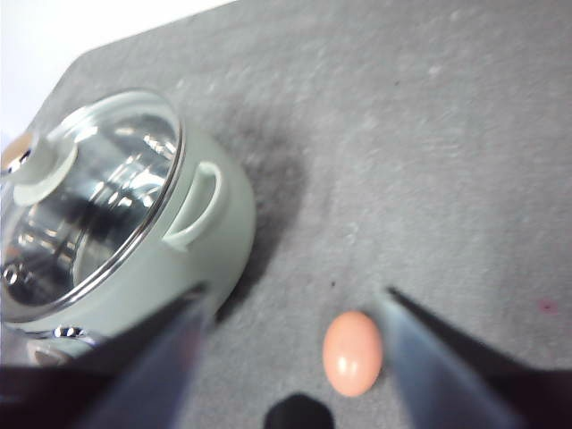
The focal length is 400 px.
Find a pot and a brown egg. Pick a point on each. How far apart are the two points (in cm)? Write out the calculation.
Pot: pixel (128, 207), depth ≈ 44.2 cm
Brown egg: pixel (352, 353), depth ≈ 28.2 cm
Difference in the image plane ≈ 24.5 cm
Depth difference = 44.2 - 28.2 = 16.0 cm
Total distance = √(difference in the image plane² + depth difference²) = √(24.5² + 16.0²) = 29.3 cm
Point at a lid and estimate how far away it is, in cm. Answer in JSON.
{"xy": [86, 188], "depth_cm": 42.4}
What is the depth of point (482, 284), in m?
0.30
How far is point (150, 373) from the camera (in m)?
0.09
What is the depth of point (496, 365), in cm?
8.1
